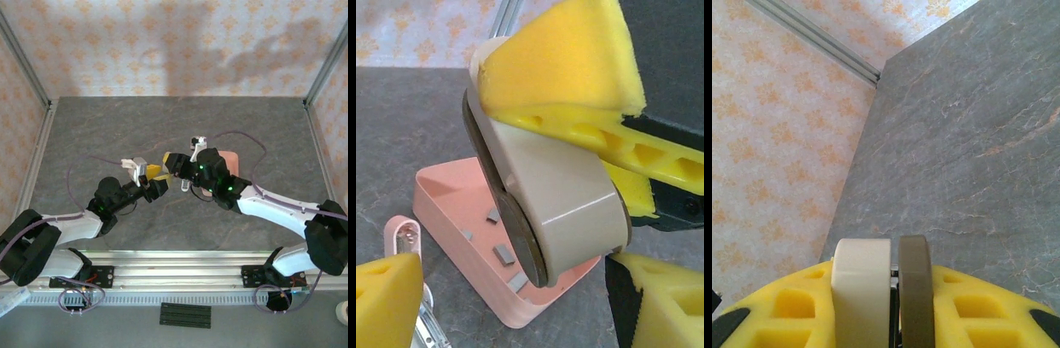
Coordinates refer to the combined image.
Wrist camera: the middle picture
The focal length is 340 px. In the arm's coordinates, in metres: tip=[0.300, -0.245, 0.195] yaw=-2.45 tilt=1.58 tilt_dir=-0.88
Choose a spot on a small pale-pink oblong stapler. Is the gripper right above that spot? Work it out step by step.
Small pale-pink oblong stapler: pixel (558, 194)
Where the gripper would land: (515, 268)
Error right in the image ≈ 0.000 m
Error up in the image ≈ -0.004 m
Image right, in the arm's axes = (cos(yaw), sin(yaw)) = (cos(-2.45), sin(-2.45)) = (-0.770, -0.638)
Image up, in the arm's axes = (-sin(yaw), cos(yaw)) = (0.638, -0.770)
Move = error right × image right + error up × image up = 0.000 × (-0.770, -0.638) + (-0.004) × (0.638, -0.770) = (-0.003, 0.003) m
Target = tip + move = (0.300, -0.245) + (-0.003, 0.003) = (0.297, -0.242) m
Length of the move = √((-0.003)² + 0.003²) = 0.004 m
Lined up (within 0.02 m)? 0.004 < 0.02, so yes
